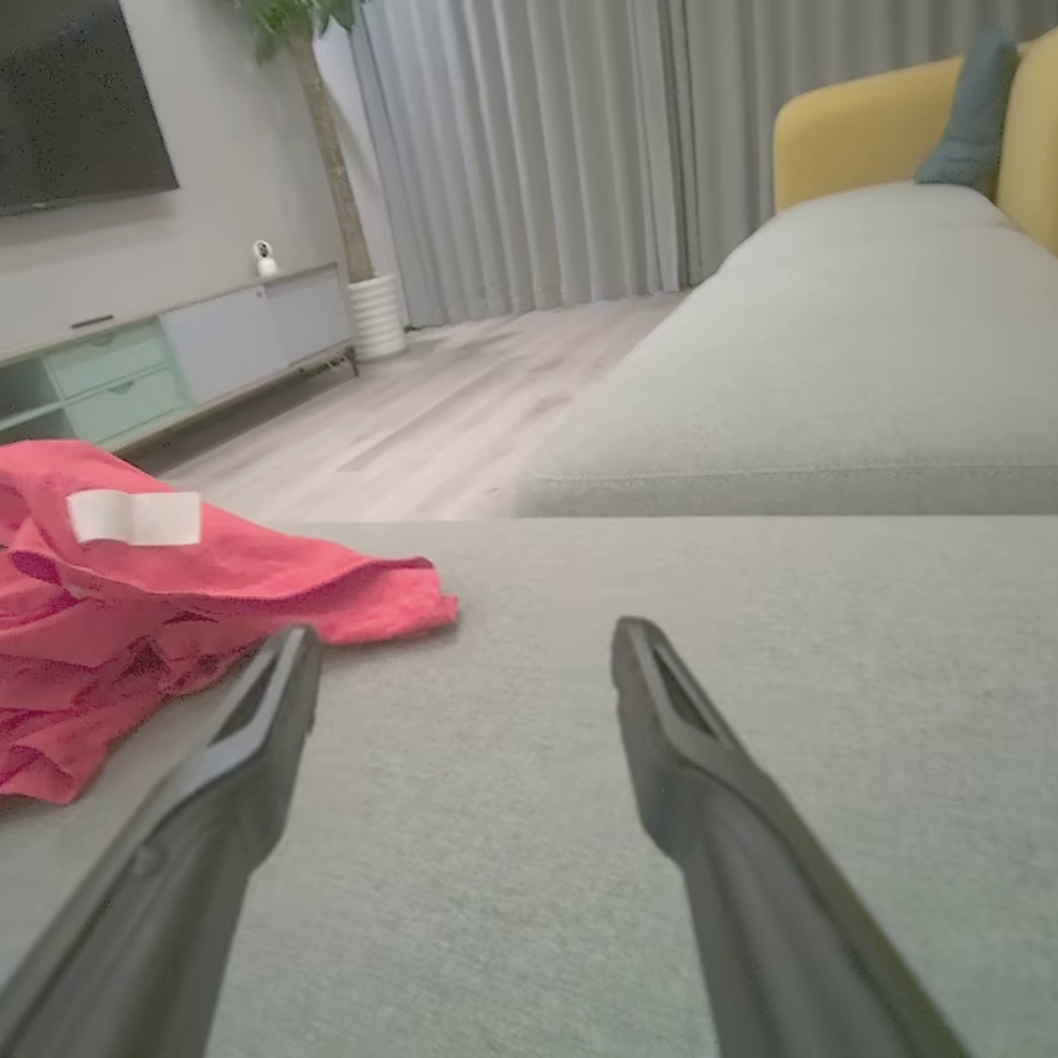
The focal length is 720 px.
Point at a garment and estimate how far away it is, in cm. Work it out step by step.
Location: (134, 619)
Edge pixels: (7, 446), (137, 724)
Apparent size = sqrt((137 - 7)**2 + (724 - 446)**2) = 307 px
Actual size ~ 14.9 cm
Distance = focal length * actual size / apparent size = 720 * 14.9 / 307 = 34.9 cm
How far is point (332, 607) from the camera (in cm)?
36.3
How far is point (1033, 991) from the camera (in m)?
0.157
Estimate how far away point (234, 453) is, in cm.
253.2
